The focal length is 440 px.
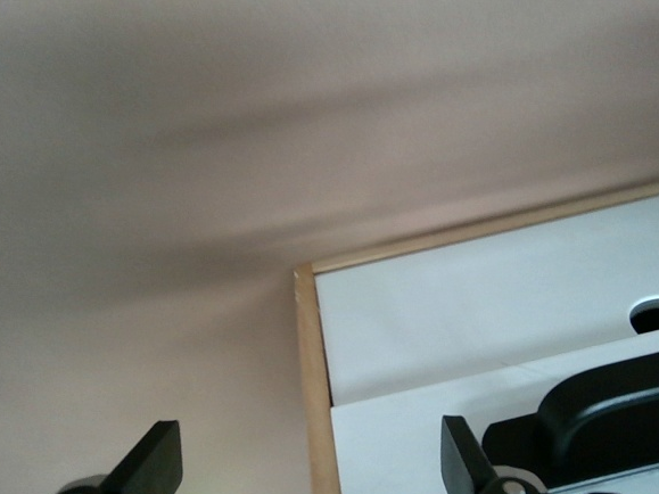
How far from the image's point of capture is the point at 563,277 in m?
0.234

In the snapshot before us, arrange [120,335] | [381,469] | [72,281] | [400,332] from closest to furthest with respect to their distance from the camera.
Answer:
[381,469], [400,332], [72,281], [120,335]

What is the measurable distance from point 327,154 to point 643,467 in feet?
0.649

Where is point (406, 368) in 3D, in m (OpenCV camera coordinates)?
(0.036, 0.057, 0.203)

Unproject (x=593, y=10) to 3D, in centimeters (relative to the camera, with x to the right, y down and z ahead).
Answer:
(13.6, -12.2, 22.5)

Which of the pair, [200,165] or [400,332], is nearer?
[400,332]

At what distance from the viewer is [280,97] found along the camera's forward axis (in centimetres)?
23.0

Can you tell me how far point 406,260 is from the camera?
27.3cm

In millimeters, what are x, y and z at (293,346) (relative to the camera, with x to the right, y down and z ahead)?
(-27, 74, 327)

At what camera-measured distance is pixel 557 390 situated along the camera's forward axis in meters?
0.150

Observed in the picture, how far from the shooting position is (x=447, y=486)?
0.138 meters

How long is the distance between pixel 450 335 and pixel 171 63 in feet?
0.622

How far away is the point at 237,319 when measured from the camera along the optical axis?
0.306 meters

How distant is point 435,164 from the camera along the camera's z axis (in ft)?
0.856

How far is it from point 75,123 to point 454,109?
19.9cm

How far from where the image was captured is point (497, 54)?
23.1cm

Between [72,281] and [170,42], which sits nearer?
[170,42]

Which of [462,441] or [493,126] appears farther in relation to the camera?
[493,126]

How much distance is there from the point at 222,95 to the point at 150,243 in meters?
0.100

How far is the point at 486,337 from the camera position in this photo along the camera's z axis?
0.686 feet

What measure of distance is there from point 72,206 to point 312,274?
0.142 metres

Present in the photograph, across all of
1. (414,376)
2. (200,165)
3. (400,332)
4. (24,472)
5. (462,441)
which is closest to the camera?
(462,441)

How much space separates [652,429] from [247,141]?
21.8 cm
